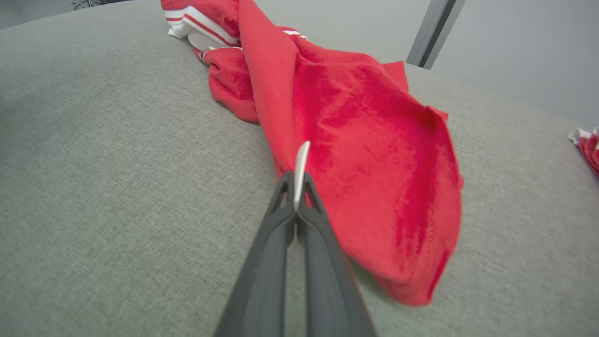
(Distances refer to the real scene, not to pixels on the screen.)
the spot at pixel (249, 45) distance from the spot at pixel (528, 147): 257 mm.
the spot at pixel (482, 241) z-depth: 130 mm.
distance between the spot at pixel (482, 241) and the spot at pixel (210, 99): 221 mm.
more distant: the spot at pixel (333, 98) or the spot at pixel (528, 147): The spot at pixel (528, 147).
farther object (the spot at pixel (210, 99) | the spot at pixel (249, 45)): The spot at pixel (210, 99).
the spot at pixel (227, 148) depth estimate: 161 mm.
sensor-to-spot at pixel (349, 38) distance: 620 mm.
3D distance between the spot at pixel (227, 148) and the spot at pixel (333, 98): 81 mm.
